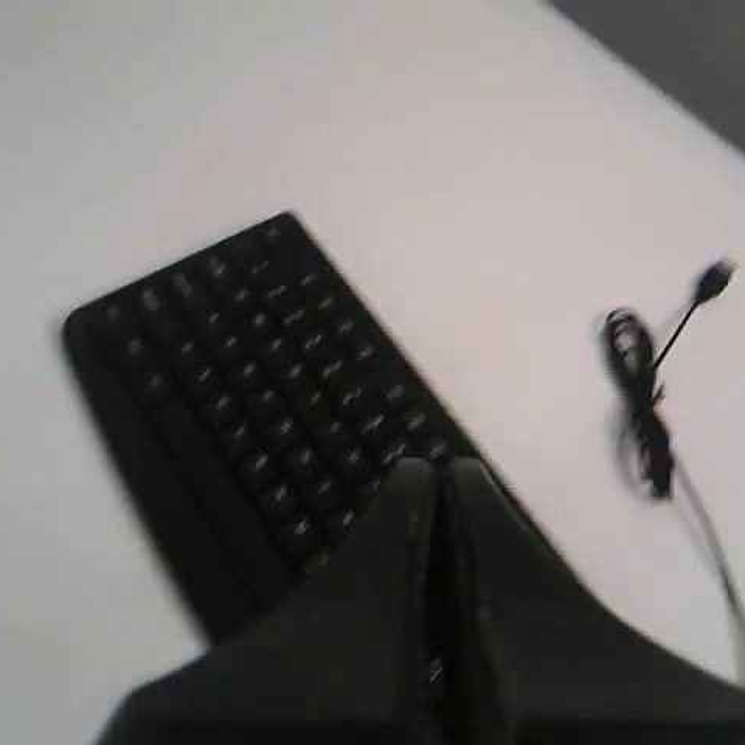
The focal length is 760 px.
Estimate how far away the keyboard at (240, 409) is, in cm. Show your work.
Actual span ≈ 14.9 cm
Opposite edges: (129, 491), (369, 315)
Apparent span = √((369 − 129)² + (491 − 315)²) = 298 px
Distance from the camera = focal length × actual span / apparent span = 760 × 14.9 / 298 = 38.0 cm
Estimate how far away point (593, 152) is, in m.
0.542
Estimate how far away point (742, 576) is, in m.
0.389
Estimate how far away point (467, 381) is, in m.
0.429
